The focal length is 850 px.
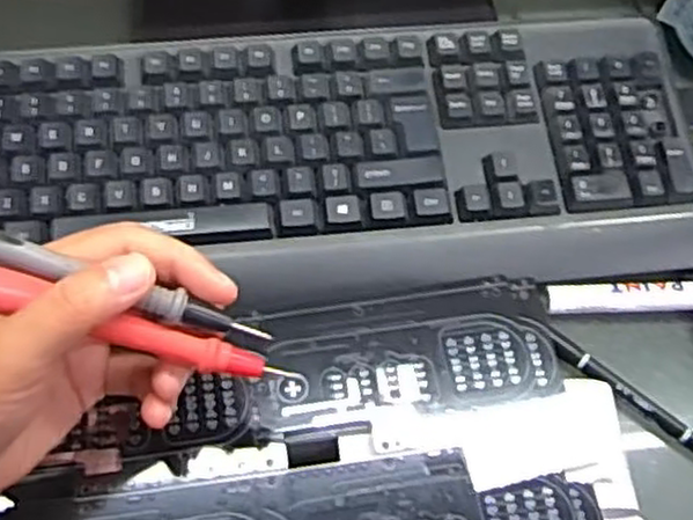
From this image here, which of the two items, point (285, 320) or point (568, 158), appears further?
point (568, 158)

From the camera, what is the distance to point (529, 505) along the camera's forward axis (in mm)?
339

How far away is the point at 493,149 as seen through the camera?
18.82 inches

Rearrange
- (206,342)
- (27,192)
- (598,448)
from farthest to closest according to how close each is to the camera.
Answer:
(27,192) → (598,448) → (206,342)

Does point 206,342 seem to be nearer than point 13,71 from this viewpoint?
Yes

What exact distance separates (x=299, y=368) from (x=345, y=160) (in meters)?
0.144

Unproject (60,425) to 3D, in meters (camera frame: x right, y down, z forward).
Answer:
(-0.115, 0.066, 0.333)

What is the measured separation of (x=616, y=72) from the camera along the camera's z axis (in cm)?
50.3

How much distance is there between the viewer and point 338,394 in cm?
35.9

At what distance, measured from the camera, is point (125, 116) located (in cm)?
46.2

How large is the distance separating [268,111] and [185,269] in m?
0.190

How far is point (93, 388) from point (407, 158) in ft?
0.710

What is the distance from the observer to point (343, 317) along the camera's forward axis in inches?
14.80

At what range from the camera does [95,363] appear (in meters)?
0.337

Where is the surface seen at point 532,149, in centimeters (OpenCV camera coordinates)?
(10.4, -6.1, 48.0)

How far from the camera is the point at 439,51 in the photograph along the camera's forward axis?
1.625 feet

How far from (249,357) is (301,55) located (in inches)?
9.12

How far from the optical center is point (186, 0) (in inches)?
21.68

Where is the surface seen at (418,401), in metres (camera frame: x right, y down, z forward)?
(0.030, 0.060, 0.359)

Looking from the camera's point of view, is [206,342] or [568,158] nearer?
[206,342]

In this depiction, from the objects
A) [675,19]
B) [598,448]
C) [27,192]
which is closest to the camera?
[598,448]

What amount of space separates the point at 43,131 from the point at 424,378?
249 millimetres

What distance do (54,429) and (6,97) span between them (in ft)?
0.711
